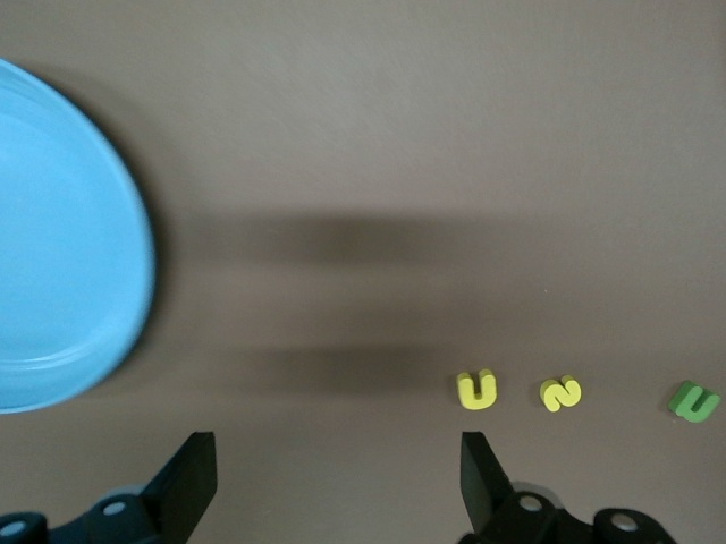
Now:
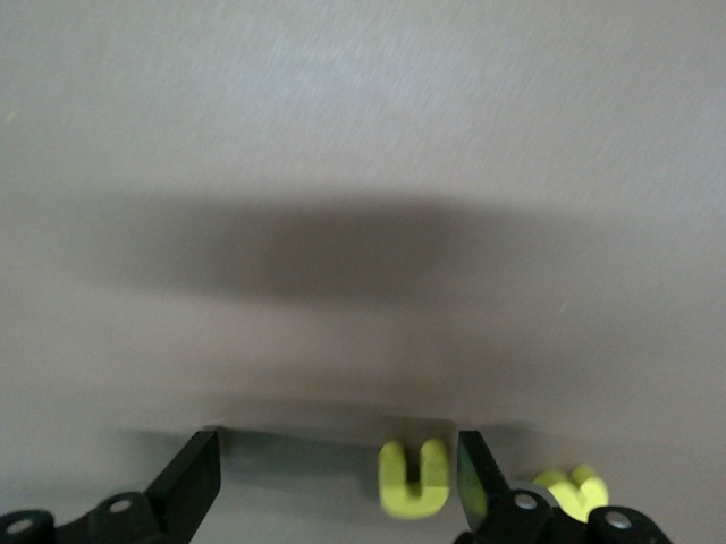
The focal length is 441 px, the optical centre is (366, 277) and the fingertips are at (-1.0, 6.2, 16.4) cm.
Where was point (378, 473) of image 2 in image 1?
[457, 388]
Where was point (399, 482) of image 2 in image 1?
[470, 392]
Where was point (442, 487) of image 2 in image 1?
[493, 391]
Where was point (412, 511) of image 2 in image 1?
[477, 405]
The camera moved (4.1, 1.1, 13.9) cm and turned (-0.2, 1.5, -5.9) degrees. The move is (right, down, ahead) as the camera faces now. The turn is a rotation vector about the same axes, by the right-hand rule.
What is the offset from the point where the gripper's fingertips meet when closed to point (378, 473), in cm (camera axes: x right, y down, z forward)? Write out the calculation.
Match in image 1: (457, 388)
Lens distortion: small
Corrected for the turn = (457, 388) rotated by (0.2, -1.5, 5.9) degrees = (433, 394)
Shift in y = 394 - 473 = -79 px
Pixels from centre = 394 - 277 = 117 px
Depth = (focal length * move down - pixels from centre * move ahead) / shift = (441 * 1.1 - 117 * 13.9) / (-79) = (485.1 - 1626.3) / (-79) = -1141.2 / (-79) = 14.4 cm
Right of the camera = (x - centre x) * depth / focal length = (378 - 366) * 14.4 / 441 = 0.4 cm
Down from the camera = (y - centre y) * depth / focal length = (473 - 277) * 14.4 / 441 = 6.4 cm
From the fingertips = (right, down, depth) - fingertips = (0.4, 6.4, 14.4) - (-1.0, 6.2, 16.4) = (1.4, 0.2, -2.0) cm
If I closed now, would that point be between the fingertips? yes
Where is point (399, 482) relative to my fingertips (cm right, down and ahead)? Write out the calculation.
Match in image 1: (470, 392)
Lens distortion: small
Corrected for the turn = (470, 392) rotated by (0.2, -1.5, 5.9) degrees = (446, 399)
Shift in y = 399 - 482 = -83 px
Pixels from centre = 399 - 277 = 122 px
Depth = (focal length * move down - pixels from centre * move ahead) / shift = (441 * 1.1 - 122 * 13.9) / (-83) = (485.1 - 1695.8) / (-83) = -1210.7 / (-83) = 14.6 cm
Right of the camera = (x - centre x) * depth / focal length = (399 - 366) * 14.6 / 441 = 1.1 cm
Down from the camera = (y - centre y) * depth / focal length = (482 - 277) * 14.6 / 441 = 6.8 cm
From the fingertips = (right, down, depth) - fingertips = (1.1, 6.8, 14.6) - (-1.0, 6.2, 16.4) = (2.1, 0.6, -1.8) cm
If I closed now, would that point be between the fingertips? maybe
